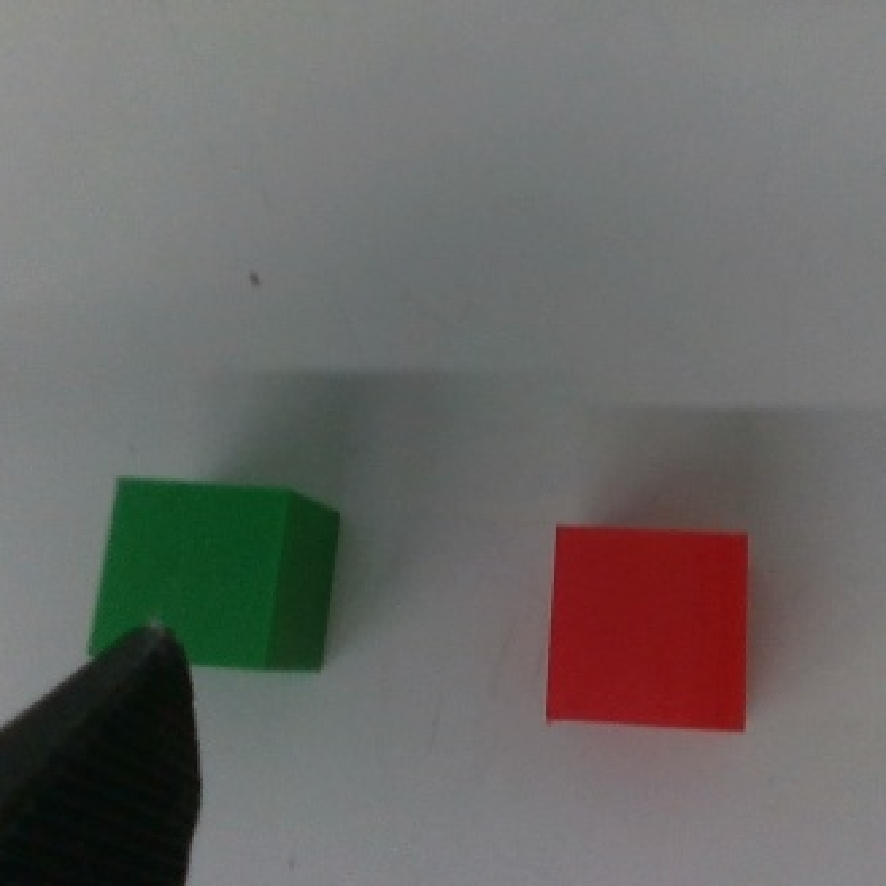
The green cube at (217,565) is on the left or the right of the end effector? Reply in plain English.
Relative to my fingers, the green cube at (217,565) is on my left.
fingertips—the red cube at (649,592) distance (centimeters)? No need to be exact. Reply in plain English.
The distance separating the red cube at (649,592) from the fingertips is 18 cm.
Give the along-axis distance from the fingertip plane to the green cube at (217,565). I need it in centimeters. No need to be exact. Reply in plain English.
In the pointing direction, the distance still to close between the jaws and the green cube at (217,565) is 18 cm.
